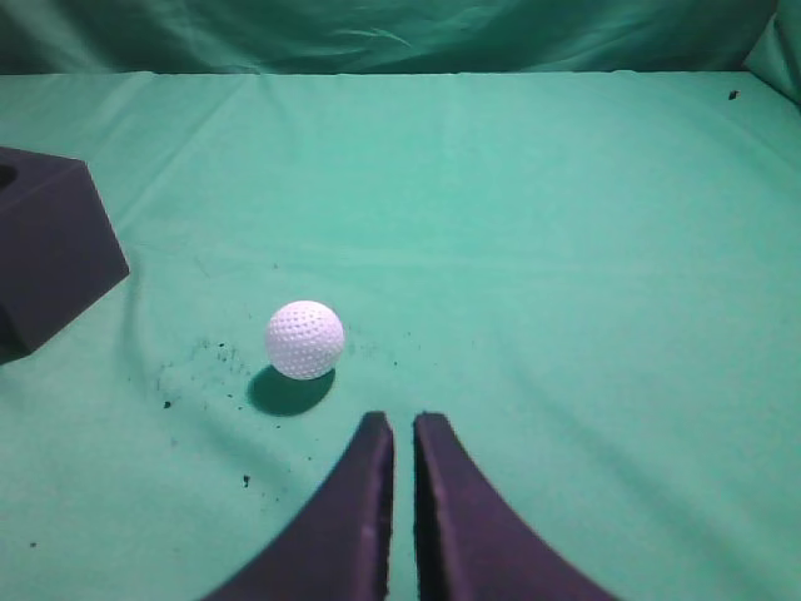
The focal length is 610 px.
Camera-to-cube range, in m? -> 0.339
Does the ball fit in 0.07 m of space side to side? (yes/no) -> yes
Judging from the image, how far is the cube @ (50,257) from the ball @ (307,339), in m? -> 0.161
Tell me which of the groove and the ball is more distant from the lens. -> groove
